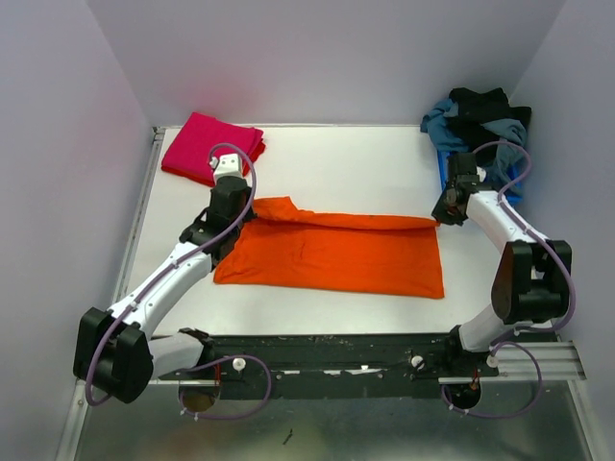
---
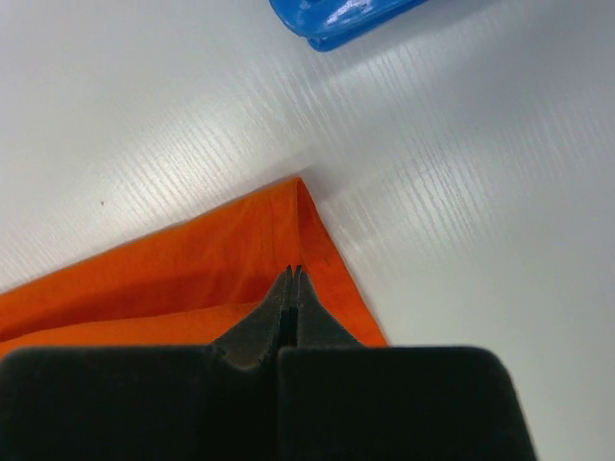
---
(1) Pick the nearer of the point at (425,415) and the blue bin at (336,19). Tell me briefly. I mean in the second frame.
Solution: The point at (425,415).
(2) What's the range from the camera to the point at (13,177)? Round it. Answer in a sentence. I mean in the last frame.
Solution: It's 0.21 metres away.
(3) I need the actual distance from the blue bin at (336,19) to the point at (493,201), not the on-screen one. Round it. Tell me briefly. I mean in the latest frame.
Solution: 0.14 metres or so.
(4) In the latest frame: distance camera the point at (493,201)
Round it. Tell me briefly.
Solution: Maybe 0.20 metres.
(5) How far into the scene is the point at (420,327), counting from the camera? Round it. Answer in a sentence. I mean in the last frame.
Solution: It's about 0.23 metres away.
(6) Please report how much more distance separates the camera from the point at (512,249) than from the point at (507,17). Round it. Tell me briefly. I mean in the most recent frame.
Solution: Looks like 0.04 metres.
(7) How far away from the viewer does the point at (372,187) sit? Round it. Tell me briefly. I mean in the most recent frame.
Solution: Roughly 0.20 metres.
